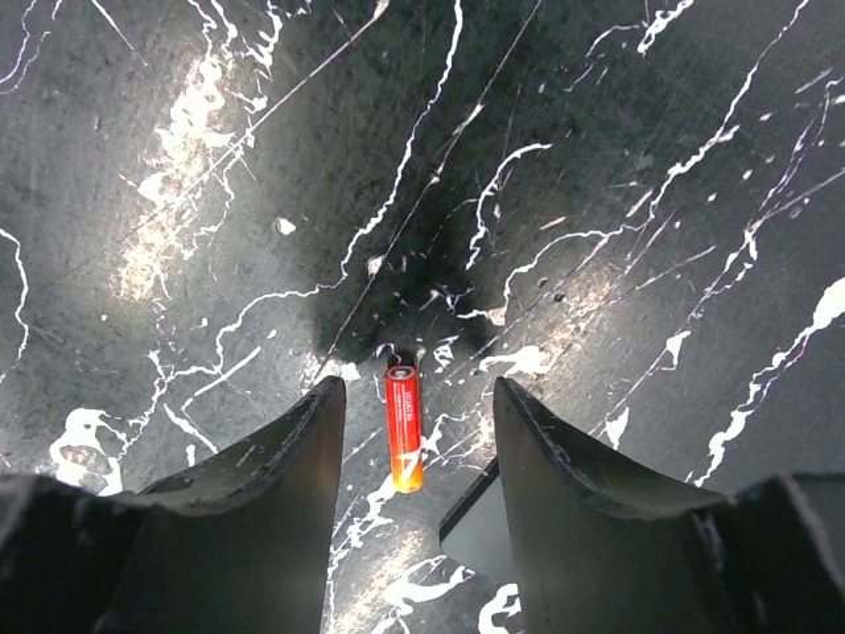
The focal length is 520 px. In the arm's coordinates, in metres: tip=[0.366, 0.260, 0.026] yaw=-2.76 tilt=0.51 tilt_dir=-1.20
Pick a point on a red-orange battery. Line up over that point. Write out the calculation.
Red-orange battery: pixel (400, 377)
Going straight down, the gripper lands at: (421, 372)
Error right in the image ≈ -0.006 m
Error up in the image ≈ 0.000 m
Image right, in the arm's axes = (cos(yaw), sin(yaw)) = (cos(-2.76), sin(-2.76)) = (-0.928, -0.372)
Image up, in the arm's axes = (-sin(yaw), cos(yaw)) = (0.372, -0.928)
Move = error right · image right + error up · image up = -0.006 · (-0.928, -0.372) + 0.000 · (0.372, -0.928) = (0.006, 0.002) m
Goal = tip + move = (0.366, 0.260) + (0.006, 0.002) = (0.372, 0.262) m
Distance to move = √(0.006² + 0.002²) = 0.006 m
Lined up to begin with (within 0.02 m)? 0.006 < 0.02, so yes
